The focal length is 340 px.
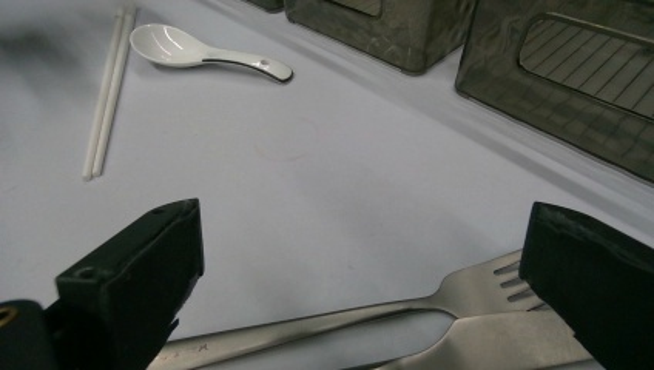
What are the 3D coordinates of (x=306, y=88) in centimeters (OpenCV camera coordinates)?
(-1.4, -6.7, 23.3)

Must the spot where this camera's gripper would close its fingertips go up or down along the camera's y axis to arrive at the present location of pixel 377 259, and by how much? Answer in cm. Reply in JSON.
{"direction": "down", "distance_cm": 2.7}

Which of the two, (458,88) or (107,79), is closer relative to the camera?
(458,88)

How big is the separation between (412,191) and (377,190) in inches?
0.71

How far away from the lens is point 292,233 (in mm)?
162

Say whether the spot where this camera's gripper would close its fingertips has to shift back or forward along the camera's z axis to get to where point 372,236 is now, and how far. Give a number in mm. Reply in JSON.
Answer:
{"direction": "forward", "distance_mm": 45}

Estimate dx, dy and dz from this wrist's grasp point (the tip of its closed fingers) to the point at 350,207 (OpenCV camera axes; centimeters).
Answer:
(0.3, 0.5, 5.6)

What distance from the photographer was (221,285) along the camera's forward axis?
0.488 feet

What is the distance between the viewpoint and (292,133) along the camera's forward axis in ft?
0.68

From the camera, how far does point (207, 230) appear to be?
6.60 inches

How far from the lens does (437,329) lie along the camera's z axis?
0.13 m

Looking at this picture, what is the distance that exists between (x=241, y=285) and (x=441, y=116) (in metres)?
0.15

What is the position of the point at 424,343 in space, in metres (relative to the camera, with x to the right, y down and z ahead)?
(0.037, 0.060, 0.127)

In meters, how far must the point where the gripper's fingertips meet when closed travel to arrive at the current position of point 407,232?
0.06

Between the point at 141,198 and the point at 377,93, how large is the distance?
15.7 centimetres

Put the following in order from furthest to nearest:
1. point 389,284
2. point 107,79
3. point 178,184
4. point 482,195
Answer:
point 107,79 → point 178,184 → point 482,195 → point 389,284

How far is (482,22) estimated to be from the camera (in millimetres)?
182

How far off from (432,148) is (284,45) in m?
0.15

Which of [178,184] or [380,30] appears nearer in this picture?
[178,184]

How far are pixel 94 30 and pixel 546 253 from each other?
40.4 cm

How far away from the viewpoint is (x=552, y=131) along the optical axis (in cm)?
18.7

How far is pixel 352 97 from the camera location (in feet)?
0.73

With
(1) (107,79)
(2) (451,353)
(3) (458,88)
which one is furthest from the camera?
(1) (107,79)

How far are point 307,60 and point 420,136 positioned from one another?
0.368 ft

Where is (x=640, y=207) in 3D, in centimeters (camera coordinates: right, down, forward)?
(14.7, 1.1, 15.6)

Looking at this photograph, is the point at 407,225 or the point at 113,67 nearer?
the point at 407,225

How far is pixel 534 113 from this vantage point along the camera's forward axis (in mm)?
189
